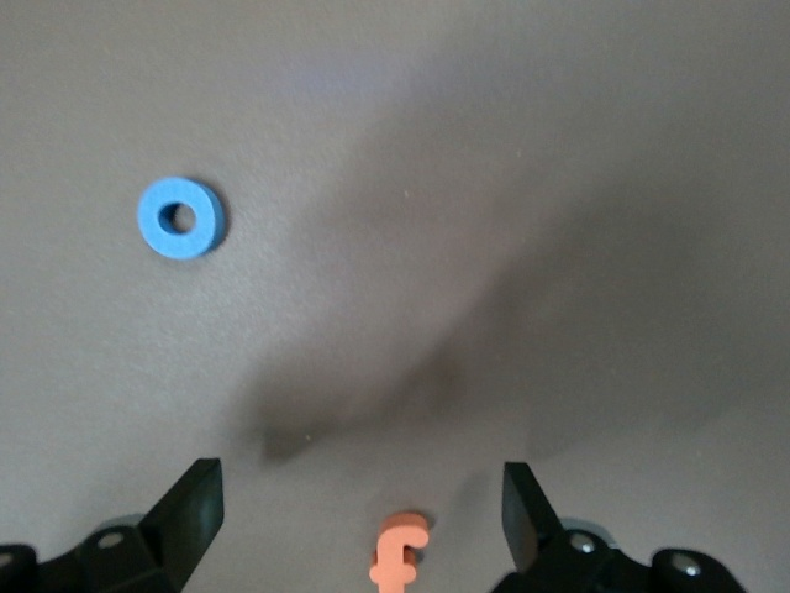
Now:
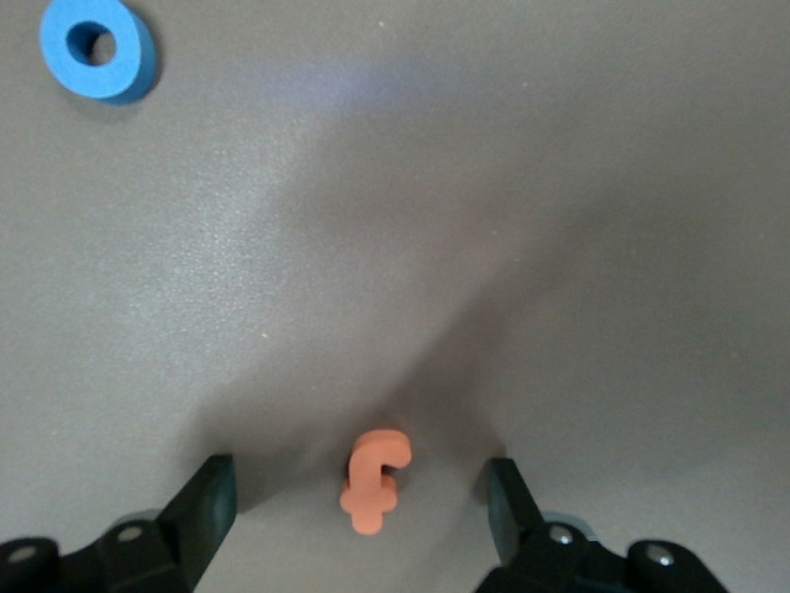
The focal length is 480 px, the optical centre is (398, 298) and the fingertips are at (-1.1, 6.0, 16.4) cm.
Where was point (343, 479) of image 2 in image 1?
[371, 556]
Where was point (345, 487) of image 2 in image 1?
[372, 563]
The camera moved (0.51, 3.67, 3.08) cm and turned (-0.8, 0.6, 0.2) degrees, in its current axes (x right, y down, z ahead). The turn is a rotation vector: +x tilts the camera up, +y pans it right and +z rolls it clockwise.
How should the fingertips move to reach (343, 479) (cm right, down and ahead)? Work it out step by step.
Same point in image 1: (371, 556)
Lens distortion: small
Corrected for the turn = (371, 556) rotated by (0.8, -0.6, -0.2) degrees = (367, 548)
Shift in y = 548 - 479 = 69 px
Pixels from centre = 548 - 298 = 250 px
Depth = (focal length * move down - pixels from centre * move ahead) / shift = (480 * 3.67 - 250 * 3.08) / 69 = (1761.6 - 770) / 69 = 991.6 / 69 = 14.4 cm
Right of the camera = (x - centre x) * depth / focal length = (343 - 398) * 14.4 / 480 = -1.6 cm
Down from the camera = (y - centre y) * depth / focal length = (479 - 298) * 14.4 / 480 = 5.4 cm
From the fingertips = (right, down, depth) - fingertips = (-1.6, 5.4, 14.4) - (-1.1, 6.0, 16.4) = (-0.5, -0.6, -2.0) cm
Between the fingers? yes
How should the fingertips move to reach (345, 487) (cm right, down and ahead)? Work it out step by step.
Same point in image 1: (372, 563)
Lens distortion: small
Corrected for the turn = (372, 563) rotated by (0.8, -0.6, -0.2) degrees = (368, 555)
Shift in y = 555 - 487 = 68 px
Pixels from centre = 555 - 298 = 257 px
Depth = (focal length * move down - pixels from centre * move ahead) / shift = (480 * 3.67 - 257 * 3.08) / 68 = (1761.6 - 791.56) / 68 = 970.04 / 68 = 14.3 cm
Right of the camera = (x - centre x) * depth / focal length = (345 - 398) * 14.3 / 480 = -1.6 cm
Down from the camera = (y - centre y) * depth / focal length = (487 - 298) * 14.3 / 480 = 5.6 cm
From the fingertips = (right, down, depth) - fingertips = (-1.6, 5.6, 14.3) - (-1.1, 6.0, 16.4) = (-0.5, -0.4, -2.1) cm
Between the fingers? yes
